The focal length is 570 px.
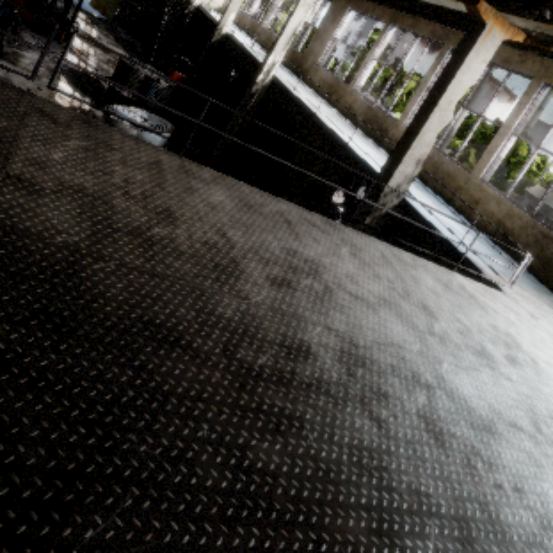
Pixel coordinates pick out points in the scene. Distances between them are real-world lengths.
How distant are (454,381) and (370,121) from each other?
14464 millimetres

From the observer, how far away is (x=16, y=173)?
3746 millimetres

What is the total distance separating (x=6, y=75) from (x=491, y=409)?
1839 cm

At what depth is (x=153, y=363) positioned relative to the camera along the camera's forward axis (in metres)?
2.84

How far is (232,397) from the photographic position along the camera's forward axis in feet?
9.56

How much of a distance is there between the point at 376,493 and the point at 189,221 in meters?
2.48

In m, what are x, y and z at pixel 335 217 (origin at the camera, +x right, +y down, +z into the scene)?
(1.93, -1.93, 18.14)

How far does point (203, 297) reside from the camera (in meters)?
3.59

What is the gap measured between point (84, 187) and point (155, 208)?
526 mm

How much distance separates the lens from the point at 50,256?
3157 millimetres

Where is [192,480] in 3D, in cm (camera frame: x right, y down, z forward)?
(-30, 77, 236)

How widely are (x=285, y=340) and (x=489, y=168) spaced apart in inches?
417

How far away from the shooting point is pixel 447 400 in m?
4.08

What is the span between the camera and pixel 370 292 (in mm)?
5192

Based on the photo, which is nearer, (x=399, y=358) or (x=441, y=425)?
(x=441, y=425)

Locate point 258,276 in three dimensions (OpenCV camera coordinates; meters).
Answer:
(-0.11, -0.02, 4.26)

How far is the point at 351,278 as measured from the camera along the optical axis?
5254 millimetres

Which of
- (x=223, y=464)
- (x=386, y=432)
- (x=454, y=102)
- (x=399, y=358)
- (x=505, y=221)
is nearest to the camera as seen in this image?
(x=223, y=464)

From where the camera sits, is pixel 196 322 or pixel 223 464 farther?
pixel 196 322

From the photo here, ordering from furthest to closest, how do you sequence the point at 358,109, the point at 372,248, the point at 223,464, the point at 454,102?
the point at 358,109
the point at 454,102
the point at 372,248
the point at 223,464

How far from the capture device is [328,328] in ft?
13.5

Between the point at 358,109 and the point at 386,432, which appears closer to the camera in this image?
the point at 386,432

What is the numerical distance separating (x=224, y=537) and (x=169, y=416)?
573mm
